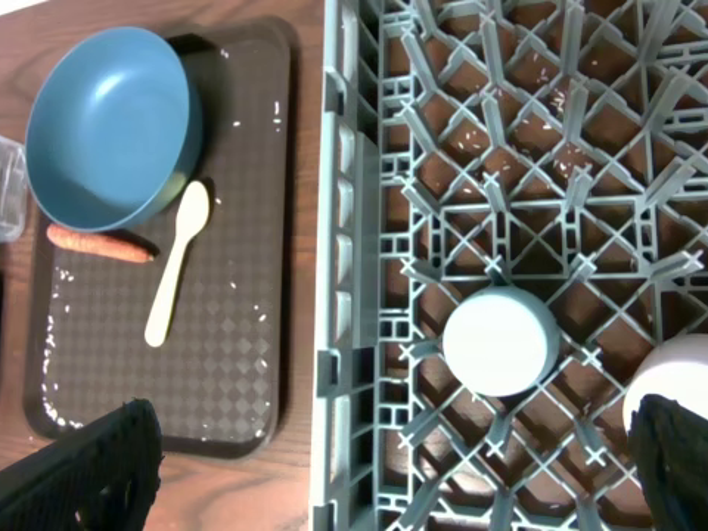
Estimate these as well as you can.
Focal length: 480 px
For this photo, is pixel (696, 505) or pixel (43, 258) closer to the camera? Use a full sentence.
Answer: For pixel (696, 505) versus pixel (43, 258), closer to the camera is pixel (696, 505).
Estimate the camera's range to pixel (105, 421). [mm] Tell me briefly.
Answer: Measured from the camera, pixel (105, 421) is 86 mm away.
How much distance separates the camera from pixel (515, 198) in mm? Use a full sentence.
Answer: As far as I can tell, pixel (515, 198) is 363 mm from the camera.
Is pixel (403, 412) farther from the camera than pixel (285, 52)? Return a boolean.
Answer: False
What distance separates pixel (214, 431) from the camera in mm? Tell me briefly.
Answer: Pixel (214, 431) appears at a camera distance of 440 mm.
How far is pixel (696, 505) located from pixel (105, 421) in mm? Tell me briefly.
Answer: Going straight from pixel (696, 505) to pixel (105, 421) covers 97 mm.
